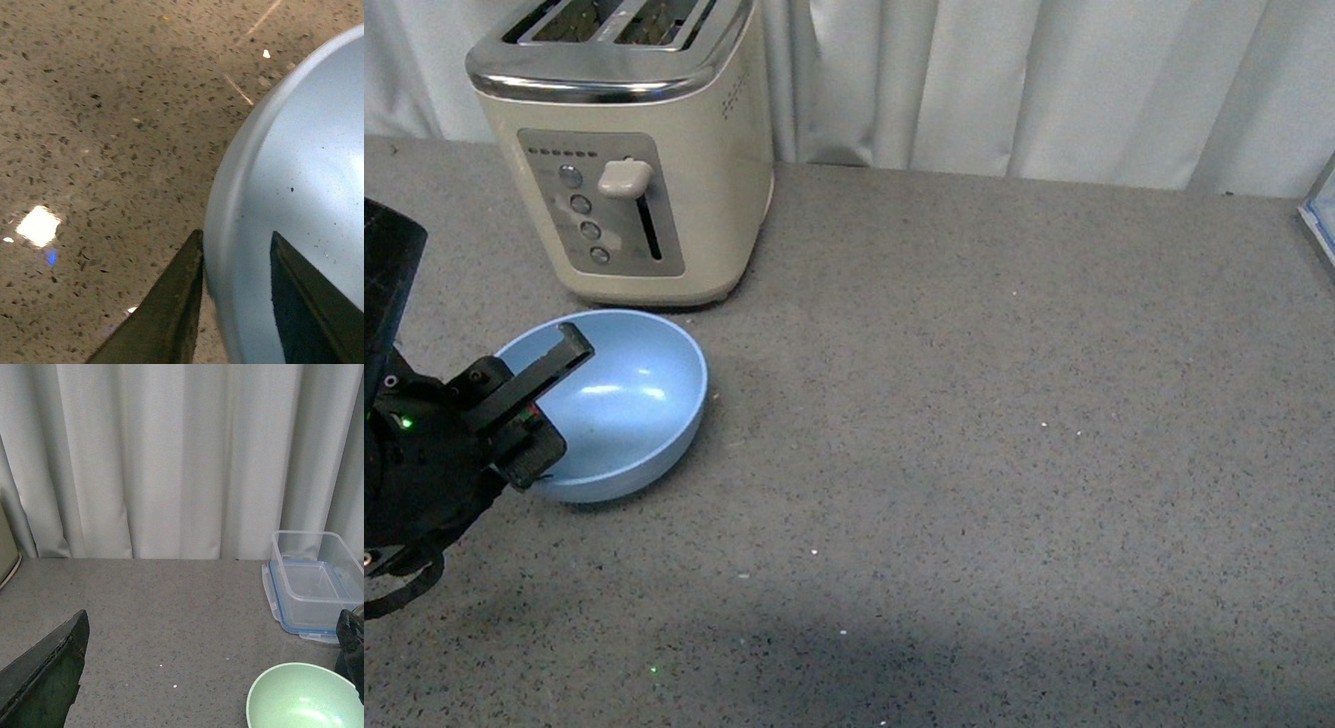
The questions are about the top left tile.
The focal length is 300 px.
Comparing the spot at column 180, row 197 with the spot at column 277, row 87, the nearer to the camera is the spot at column 277, row 87.
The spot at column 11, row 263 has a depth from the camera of 10.6 cm.
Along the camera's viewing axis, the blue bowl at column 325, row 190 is 12.6 cm out.
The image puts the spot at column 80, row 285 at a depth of 11.1 cm.
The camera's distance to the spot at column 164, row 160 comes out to 12.1 cm.
